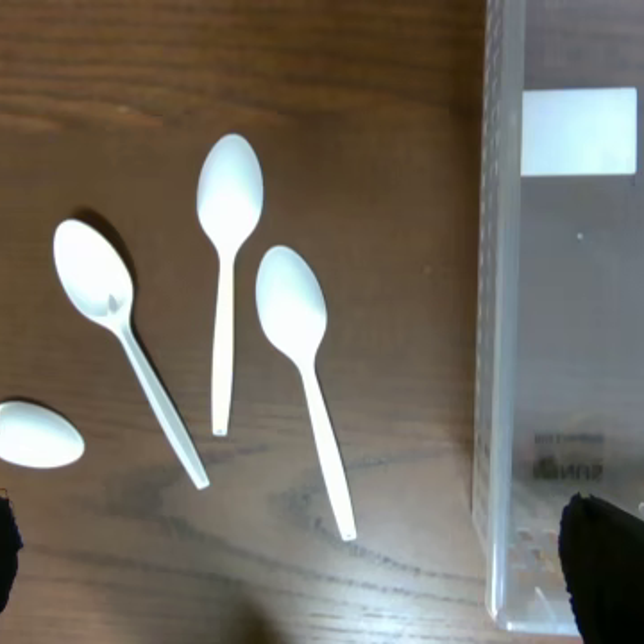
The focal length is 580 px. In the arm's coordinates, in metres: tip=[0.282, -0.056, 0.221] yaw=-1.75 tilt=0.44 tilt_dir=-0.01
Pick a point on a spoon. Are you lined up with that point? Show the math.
Spoon: pixel (290, 301)
Where the gripper would land: (311, 375)
Error right in the picture ≈ -0.013 m
Error up in the picture ≈ 0.041 m
Picture right, in the arm's axes = (cos(yaw), sin(yaw)) = (cos(-1.75), sin(-1.75)) = (-0.178, -0.984)
Picture up, in the arm's axes = (-sin(yaw), cos(yaw)) = (0.984, -0.178)
Move = error right · picture right + error up · picture up = -0.013 · (-0.178, -0.984) + 0.041 · (0.984, -0.178) = (0.043, 0.005) m
Goal = tip + move = (0.282, -0.056) + (0.043, 0.005) = (0.325, -0.051) m
Distance to move = √(0.043² + 0.005²) = 0.043 m
Lined up (within 0.02 m)? 0.043 ≥ 0.02, so no
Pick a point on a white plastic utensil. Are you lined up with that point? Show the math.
White plastic utensil: pixel (231, 190)
Where the gripper would land: (311, 375)
Error right in the picture ≈ -0.046 m
Error up in the picture ≈ 0.102 m
Picture right, in the arm's axes = (cos(yaw), sin(yaw)) = (cos(-1.75), sin(-1.75)) = (-0.178, -0.984)
Picture up, in the arm's axes = (-sin(yaw), cos(yaw)) = (0.984, -0.178)
Move = error right · picture right + error up · picture up = -0.046 · (-0.178, -0.984) + 0.102 · (0.984, -0.178) = (0.109, 0.027) m
Goal = tip + move = (0.282, -0.056) + (0.109, 0.027) = (0.391, -0.029) m
Distance to move = √(0.109² + 0.027²) = 0.112 m
Lined up (within 0.02 m)? 0.112 ≥ 0.02, so no
